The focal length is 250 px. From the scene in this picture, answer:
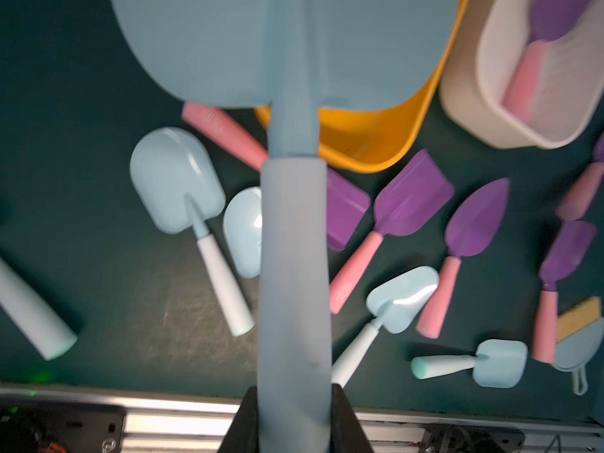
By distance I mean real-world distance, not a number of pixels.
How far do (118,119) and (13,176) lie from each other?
0.337 feet

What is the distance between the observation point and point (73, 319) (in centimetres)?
24.8

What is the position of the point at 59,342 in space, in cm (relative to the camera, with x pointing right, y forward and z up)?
(-22.7, 22.5, -10.1)

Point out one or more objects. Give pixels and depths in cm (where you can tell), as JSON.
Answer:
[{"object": "yellow plastic tub", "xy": [386, 133], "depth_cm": 26.7}, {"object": "light blue plastic shovel", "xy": [289, 58]}]

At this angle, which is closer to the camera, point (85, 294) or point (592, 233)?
point (85, 294)

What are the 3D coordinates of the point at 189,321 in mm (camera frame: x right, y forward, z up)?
(-126, 276, -100)

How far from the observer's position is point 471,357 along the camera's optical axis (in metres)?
0.372

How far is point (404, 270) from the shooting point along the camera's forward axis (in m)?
0.336

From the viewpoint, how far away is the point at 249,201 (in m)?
0.265

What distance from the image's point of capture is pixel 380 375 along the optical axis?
349 millimetres

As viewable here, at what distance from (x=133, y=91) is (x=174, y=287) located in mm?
183

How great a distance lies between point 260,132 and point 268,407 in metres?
0.246

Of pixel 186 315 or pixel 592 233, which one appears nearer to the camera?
pixel 186 315

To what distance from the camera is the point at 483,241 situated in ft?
1.160

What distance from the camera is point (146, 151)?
237 millimetres

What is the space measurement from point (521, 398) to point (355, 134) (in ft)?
1.638

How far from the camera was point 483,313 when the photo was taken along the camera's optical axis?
1.243 feet
